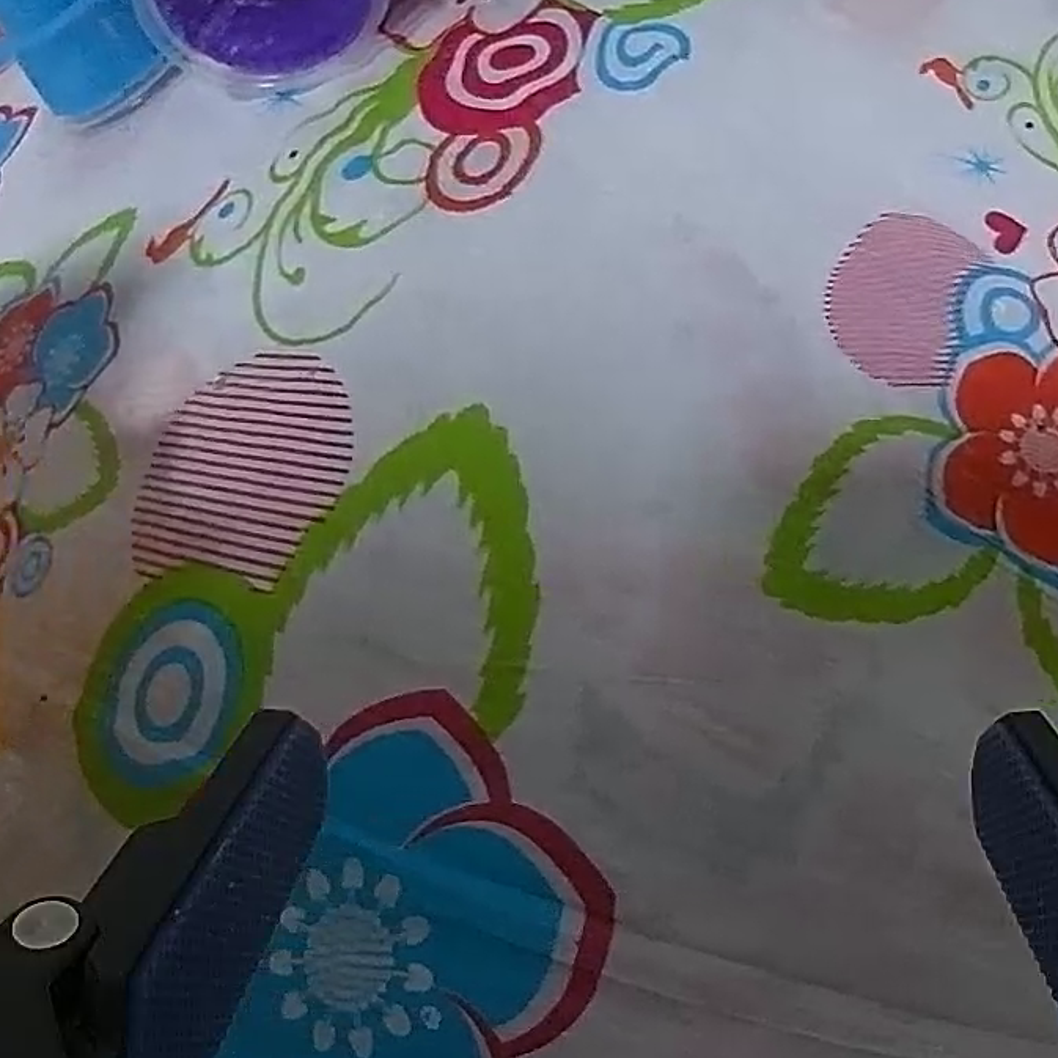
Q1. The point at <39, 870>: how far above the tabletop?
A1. approx. 0.0 cm

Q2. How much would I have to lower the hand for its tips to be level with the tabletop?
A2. approx. 1.6 cm

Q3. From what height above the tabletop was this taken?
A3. approx. 14.4 cm

